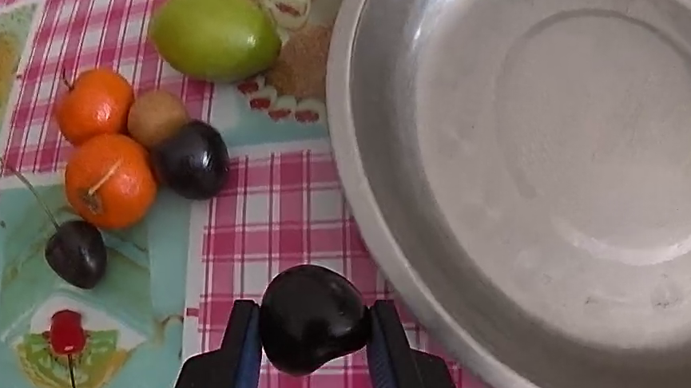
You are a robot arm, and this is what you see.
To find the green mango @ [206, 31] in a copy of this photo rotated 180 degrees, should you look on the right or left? right
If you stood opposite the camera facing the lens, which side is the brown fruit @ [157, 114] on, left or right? right
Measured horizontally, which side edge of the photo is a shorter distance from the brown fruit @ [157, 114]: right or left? left
